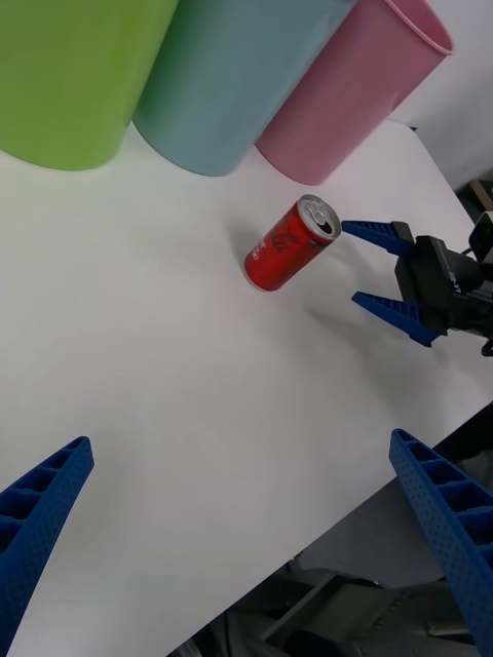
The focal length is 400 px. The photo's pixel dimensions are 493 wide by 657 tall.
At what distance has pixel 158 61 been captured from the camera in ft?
1.303

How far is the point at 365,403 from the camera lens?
44.6 centimetres

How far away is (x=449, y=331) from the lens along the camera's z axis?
621 mm

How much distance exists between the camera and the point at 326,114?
49.8 cm

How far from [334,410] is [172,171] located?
0.319 m

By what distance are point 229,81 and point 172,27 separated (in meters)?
0.069

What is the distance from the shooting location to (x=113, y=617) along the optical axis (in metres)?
0.243

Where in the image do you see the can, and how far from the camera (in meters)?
[290,244], 0.387 meters

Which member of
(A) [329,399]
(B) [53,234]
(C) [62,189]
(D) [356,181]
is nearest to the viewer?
(B) [53,234]

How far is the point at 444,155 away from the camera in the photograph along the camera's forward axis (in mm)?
1151

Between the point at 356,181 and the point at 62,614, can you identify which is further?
the point at 356,181

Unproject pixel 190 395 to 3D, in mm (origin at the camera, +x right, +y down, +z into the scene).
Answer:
(-47, 56, 345)

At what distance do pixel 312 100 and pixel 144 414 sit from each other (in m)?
0.422

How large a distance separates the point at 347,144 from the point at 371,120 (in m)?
0.040

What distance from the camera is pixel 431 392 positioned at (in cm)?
51.7

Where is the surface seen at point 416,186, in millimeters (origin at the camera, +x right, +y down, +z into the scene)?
(343, -289, 804)

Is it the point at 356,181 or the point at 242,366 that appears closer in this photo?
the point at 242,366

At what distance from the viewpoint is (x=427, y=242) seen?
0.461 meters
